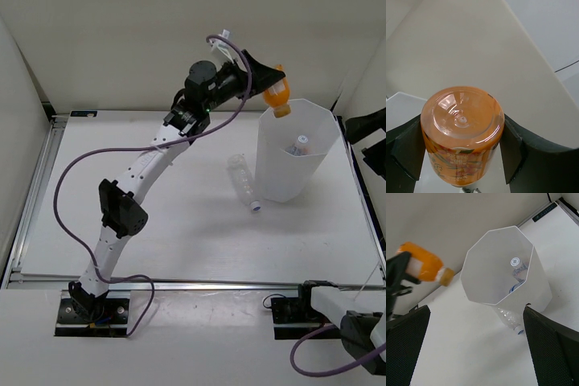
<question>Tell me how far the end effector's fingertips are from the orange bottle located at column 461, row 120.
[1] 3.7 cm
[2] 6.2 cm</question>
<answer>1</answer>
